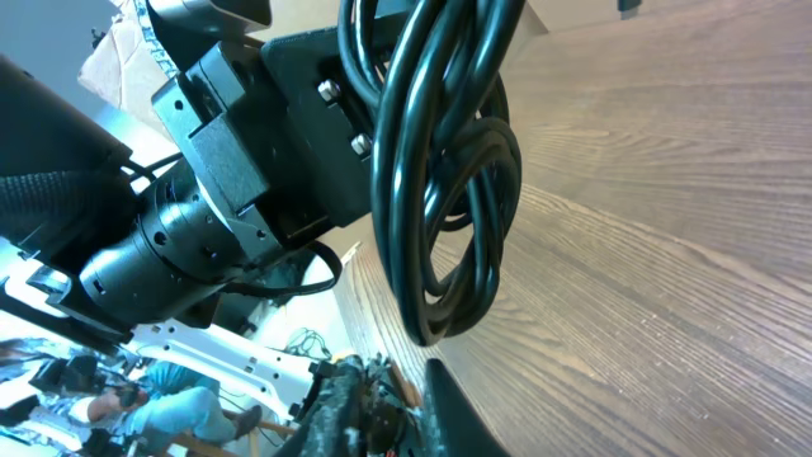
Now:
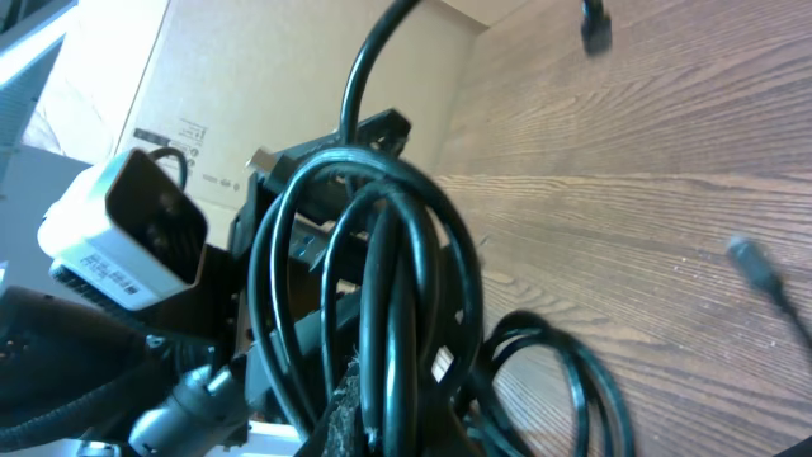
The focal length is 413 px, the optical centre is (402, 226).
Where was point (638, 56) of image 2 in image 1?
[686, 117]
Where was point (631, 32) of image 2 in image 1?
[687, 91]
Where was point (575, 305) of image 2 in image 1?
[534, 320]
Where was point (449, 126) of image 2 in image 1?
hidden
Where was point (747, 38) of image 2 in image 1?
[796, 140]
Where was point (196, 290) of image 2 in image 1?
moved
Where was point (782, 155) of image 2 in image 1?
[783, 257]
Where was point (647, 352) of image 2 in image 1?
[587, 385]
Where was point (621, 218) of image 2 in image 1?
[609, 258]
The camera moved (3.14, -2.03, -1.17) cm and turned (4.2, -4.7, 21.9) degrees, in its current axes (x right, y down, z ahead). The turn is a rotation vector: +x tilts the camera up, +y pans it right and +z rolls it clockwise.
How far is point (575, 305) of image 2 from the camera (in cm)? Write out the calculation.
Same point in image 1: (534, 320)
Lens distortion: small
Without the rotation = (534, 320) rotated by (-4.2, 4.7, -21.9) degrees = (607, 290)
Shift in x = 607 − 575 = 32 px
Pixels from centre = 607 − 402 = 205 px
Depth = (focal length × move right − pixels from centre × move ahead) ÷ shift = (413 × 3.14 − 205 × (-1.17)) ÷ 32 = (1296.82 − (-239.85)) ÷ 32 = 1536.67 ÷ 32 = 48.0 cm
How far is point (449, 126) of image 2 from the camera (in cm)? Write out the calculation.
Same point in image 1: hidden, so can't triangulate
Depth ≈ 102.0 cm
